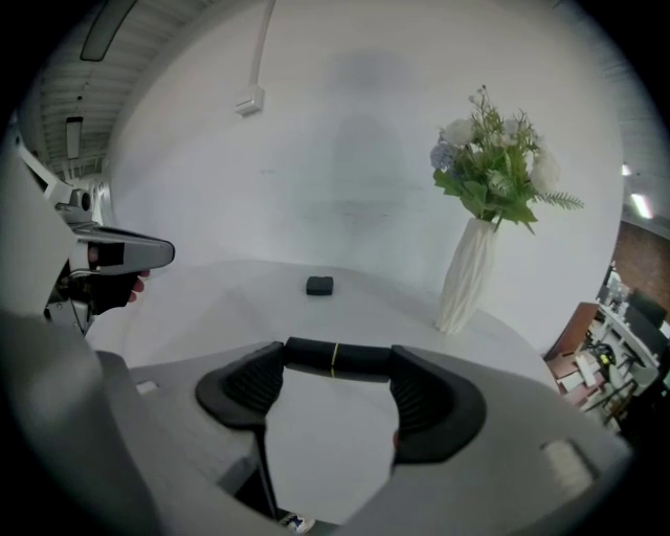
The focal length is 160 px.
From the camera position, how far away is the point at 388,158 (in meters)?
0.364

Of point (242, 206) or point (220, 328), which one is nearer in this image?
point (220, 328)

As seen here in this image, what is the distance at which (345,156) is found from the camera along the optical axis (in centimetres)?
38.5

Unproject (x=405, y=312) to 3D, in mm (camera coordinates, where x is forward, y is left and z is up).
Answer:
(321, -149, -98)

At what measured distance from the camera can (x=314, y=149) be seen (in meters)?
0.392

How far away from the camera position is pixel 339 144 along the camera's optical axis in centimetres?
37.5

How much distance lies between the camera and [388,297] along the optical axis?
0.373 m

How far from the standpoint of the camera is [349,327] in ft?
0.938

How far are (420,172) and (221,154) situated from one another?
2.270 ft

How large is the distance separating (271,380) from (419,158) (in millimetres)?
514

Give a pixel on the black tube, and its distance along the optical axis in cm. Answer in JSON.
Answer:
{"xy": [335, 356], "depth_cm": 8.9}

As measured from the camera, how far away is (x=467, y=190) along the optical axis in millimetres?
178

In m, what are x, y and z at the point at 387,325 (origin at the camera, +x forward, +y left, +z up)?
(0.290, -0.099, -0.112)

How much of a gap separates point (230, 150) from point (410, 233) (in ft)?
2.251

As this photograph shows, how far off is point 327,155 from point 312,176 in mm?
74

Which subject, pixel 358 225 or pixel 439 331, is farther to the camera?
pixel 358 225

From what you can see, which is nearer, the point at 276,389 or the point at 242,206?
the point at 276,389

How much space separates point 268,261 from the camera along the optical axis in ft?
1.879
